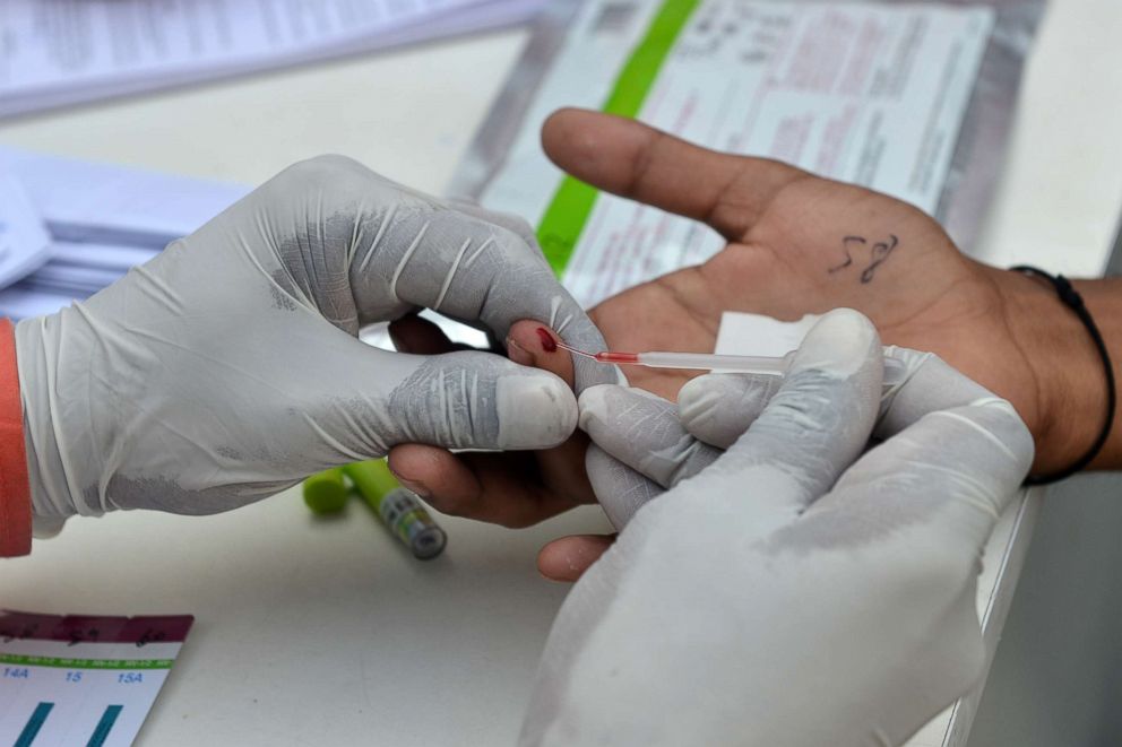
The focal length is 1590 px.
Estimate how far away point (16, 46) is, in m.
0.641
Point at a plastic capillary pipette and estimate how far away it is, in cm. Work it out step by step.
Pixel: (715, 359)
Endpoints: (542, 339), (905, 373)
Size in pixels = sqrt((905 - 542)**2 + (373 - 339)**2) = 365 px
Actual size ~ 9.2 cm
Depth = focal length * actual size / size in pixels = 1590 * 9.2 / 365 = 40.1 cm
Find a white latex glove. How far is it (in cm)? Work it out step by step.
Pixel: (287, 350)
Endpoints: (25, 418), (554, 283)
Size in pixels = sqrt((554 - 25)**2 + (418 - 283)**2) = 546 px
Actual size ~ 13.8 cm
Depth = focal length * actual size / size in pixels = 1590 * 13.8 / 546 = 40.2 cm
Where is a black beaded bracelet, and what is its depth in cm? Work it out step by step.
Pixel: (1104, 355)
Endpoints: (1066, 278), (1088, 463)
Size in pixels = sqrt((1088 - 1066)**2 + (463 - 278)**2) = 186 px
Actual size ~ 5.6 cm
Depth = focal length * actual size / size in pixels = 1590 * 5.6 / 186 = 47.9 cm
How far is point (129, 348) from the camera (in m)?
0.399
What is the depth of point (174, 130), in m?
0.612
